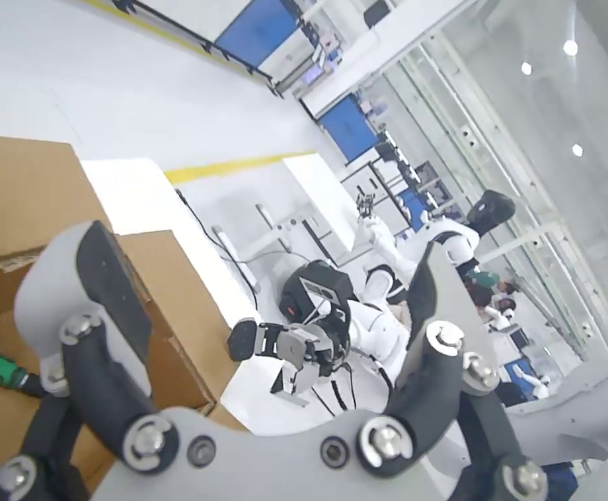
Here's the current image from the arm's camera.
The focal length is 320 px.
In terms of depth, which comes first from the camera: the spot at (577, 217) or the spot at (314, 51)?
the spot at (314, 51)

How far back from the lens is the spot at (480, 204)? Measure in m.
1.87 m

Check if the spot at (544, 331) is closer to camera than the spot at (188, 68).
nope

